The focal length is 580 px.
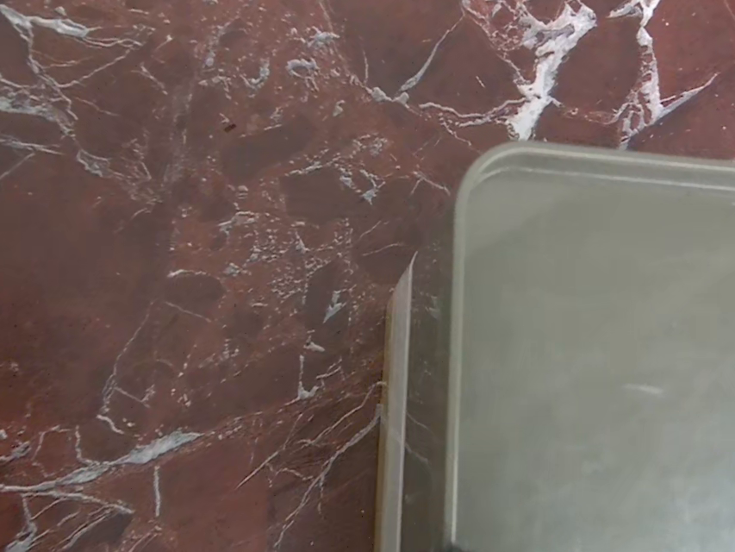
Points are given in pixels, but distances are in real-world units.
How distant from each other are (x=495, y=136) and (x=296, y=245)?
12.8cm

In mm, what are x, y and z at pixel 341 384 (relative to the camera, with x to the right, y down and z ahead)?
(-11, 52, 312)

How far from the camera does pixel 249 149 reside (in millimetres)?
325

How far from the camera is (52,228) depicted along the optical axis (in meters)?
0.318

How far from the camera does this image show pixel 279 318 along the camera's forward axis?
1.034ft

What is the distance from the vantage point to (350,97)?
33.0 cm

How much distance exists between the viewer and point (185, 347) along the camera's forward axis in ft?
1.026

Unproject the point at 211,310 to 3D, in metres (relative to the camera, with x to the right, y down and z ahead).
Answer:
(-0.078, 0.016, 0.315)

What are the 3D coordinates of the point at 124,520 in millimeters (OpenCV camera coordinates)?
(-114, 109, 303)

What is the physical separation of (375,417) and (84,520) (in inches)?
5.66

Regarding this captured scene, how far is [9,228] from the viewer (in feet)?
1.043

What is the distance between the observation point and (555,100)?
0.333m

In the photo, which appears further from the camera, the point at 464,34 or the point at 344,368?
the point at 464,34

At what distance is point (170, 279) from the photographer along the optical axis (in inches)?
12.46

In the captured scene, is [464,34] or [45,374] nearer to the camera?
[45,374]

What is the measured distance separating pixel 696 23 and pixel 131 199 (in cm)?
35.2

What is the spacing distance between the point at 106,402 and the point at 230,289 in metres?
0.077

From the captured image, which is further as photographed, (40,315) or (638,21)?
(638,21)

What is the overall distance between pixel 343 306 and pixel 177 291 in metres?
0.085

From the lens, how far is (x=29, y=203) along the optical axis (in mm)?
319
